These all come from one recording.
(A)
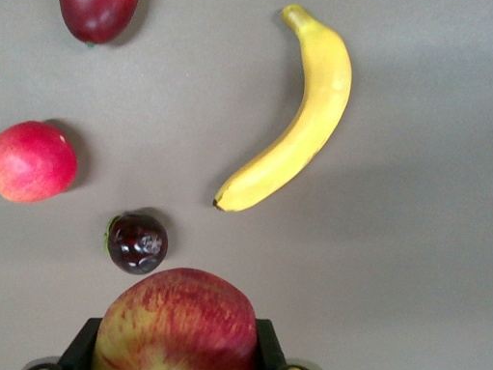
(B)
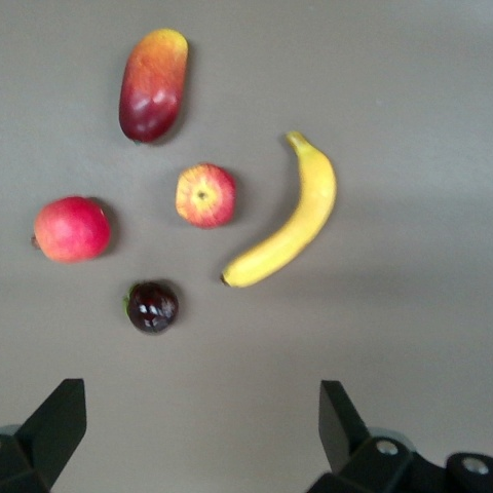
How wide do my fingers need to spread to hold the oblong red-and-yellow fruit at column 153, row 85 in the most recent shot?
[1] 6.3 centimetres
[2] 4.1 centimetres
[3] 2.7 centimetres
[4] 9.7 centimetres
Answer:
1
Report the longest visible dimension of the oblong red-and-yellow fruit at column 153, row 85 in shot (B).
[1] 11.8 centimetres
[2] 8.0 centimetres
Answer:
1
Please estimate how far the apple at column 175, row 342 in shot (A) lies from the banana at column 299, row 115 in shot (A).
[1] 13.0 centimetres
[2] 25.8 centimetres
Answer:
2
